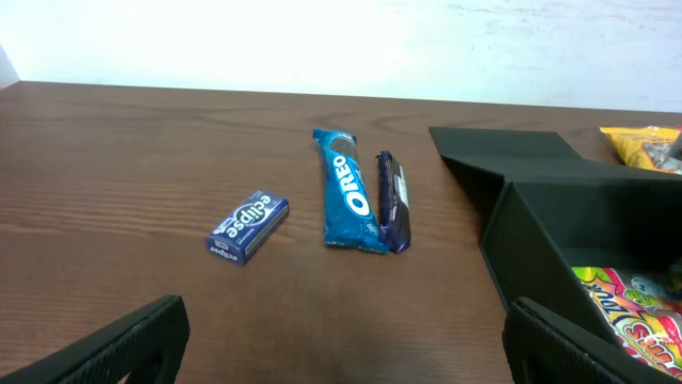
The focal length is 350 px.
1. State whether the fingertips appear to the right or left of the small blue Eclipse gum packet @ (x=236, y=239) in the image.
Right
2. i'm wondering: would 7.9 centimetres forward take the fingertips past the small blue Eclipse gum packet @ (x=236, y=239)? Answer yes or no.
No
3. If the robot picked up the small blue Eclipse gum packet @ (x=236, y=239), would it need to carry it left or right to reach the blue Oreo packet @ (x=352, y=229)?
Right
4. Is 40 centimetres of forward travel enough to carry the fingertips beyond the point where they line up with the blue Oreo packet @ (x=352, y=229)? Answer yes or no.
Yes
